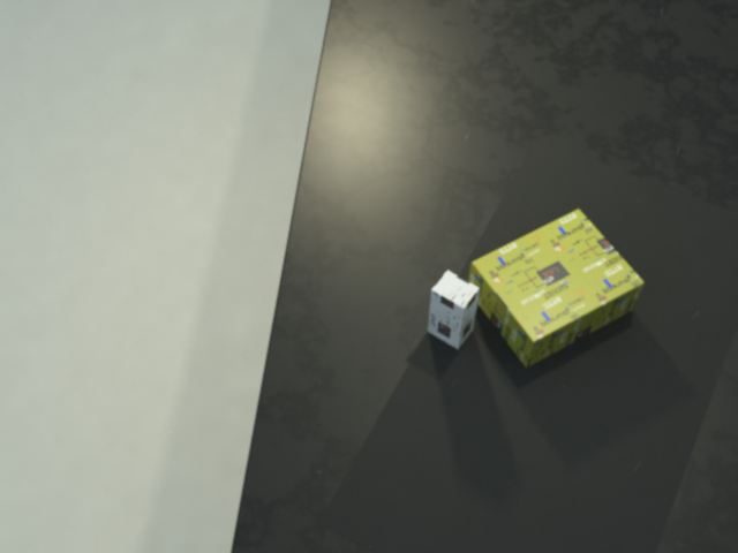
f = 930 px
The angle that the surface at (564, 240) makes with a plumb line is 90 degrees.
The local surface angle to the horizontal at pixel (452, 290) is 0 degrees.
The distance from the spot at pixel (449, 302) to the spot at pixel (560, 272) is 116 millimeters.
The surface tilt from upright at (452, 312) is 0 degrees.
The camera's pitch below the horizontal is 56 degrees.
